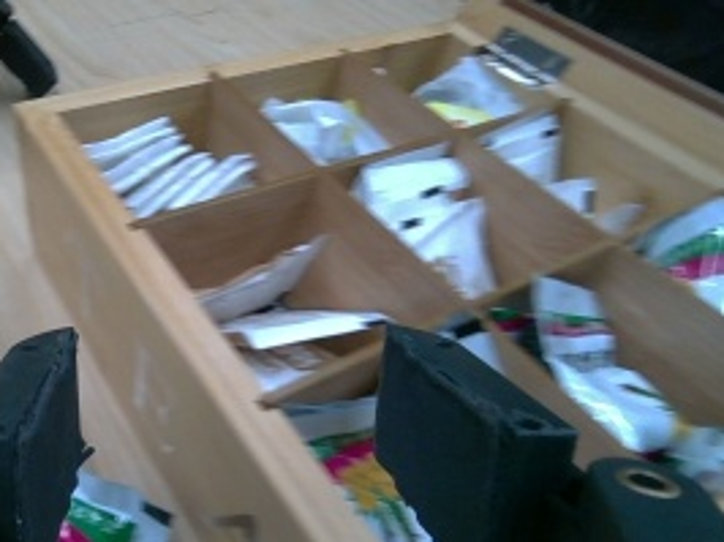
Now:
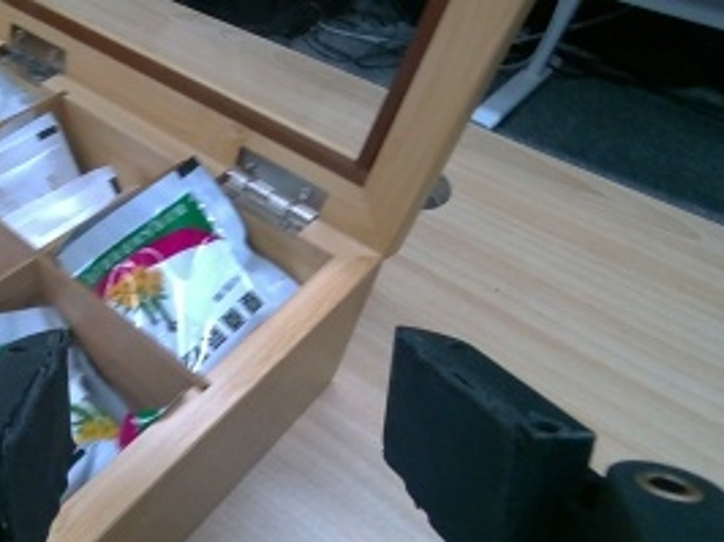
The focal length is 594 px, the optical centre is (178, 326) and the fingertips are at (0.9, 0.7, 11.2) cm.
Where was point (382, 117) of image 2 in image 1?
out of view
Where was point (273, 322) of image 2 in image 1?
out of view
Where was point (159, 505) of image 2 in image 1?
out of view
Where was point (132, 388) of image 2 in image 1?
[685, 397]
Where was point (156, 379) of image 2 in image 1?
out of view
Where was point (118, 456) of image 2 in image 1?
out of view
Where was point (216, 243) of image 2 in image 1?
out of view
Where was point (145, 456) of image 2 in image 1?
out of view
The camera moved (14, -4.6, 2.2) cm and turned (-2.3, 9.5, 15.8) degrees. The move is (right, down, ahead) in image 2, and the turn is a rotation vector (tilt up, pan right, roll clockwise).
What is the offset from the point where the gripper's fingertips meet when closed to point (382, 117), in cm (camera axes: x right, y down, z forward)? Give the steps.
In image 1: out of view, so can't triangulate
Estimated depth ≈ 18.2 cm
Right of the camera = (x − centre x) × depth / focal length = (382 − 178) × 18.2 / 594 = 6.3 cm
Down from the camera = (y − centre y) × depth / focal length = (117 − 326) × 18.2 / 594 = -6.4 cm
From the fingertips = (right, down, depth) − fingertips = (6.3, -6.4, 18.2) − (0.9, 0.7, 11.2) = (5.4, -7.1, 7.0) cm
Between the fingers? no
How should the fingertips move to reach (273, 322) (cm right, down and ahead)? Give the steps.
In image 1: out of view, so can't triangulate
Estimated depth ≈ 17.5 cm
Right of the camera = (x − centre x) × depth / focal length = (273 − 178) × 17.5 / 594 = 2.8 cm
Down from the camera = (y − centre y) × depth / focal length = (322 − 326) × 17.5 / 594 = -0.1 cm
From the fingertips = (right, down, depth) − fingertips = (2.8, -0.1, 17.5) − (0.9, 0.7, 11.2) = (1.9, -0.8, 6.3) cm
Between the fingers? no
